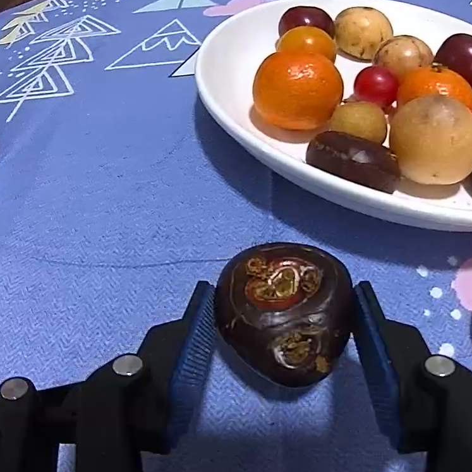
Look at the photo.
<question>Which sits closer to the camera, the white oval plate or the dark brown fruit near (282, 300), in this frame?</question>
<answer>dark brown fruit</answer>
<question>Would the dark brown fruit near (282, 300) go between two walls 2.9 inches apart? True or false?</question>
<answer>True.</answer>
